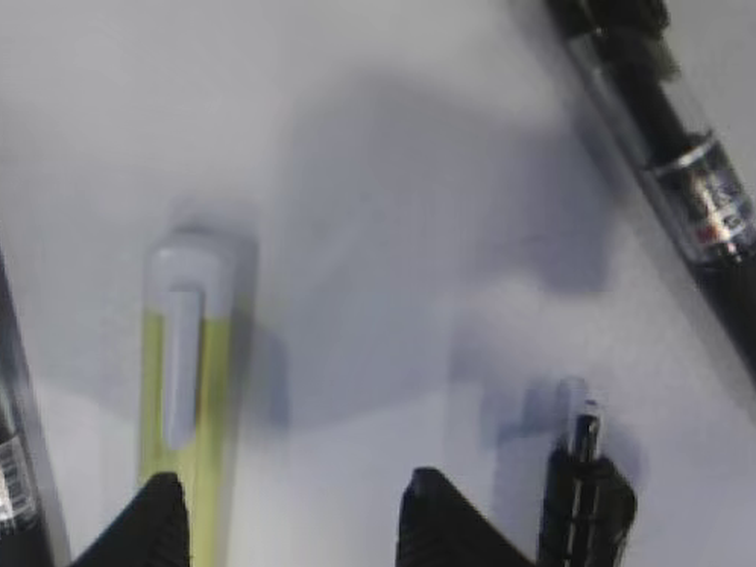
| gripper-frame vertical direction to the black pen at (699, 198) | up |
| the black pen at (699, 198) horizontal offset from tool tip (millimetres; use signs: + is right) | 63 |
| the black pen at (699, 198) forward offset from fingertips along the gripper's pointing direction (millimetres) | 11 |
